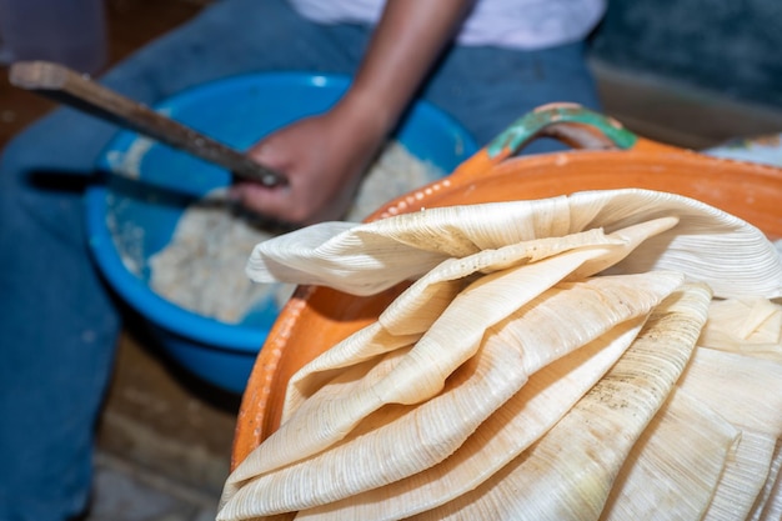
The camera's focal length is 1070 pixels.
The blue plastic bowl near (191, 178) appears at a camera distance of 1002 mm.
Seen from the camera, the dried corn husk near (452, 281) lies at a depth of 553 mm.
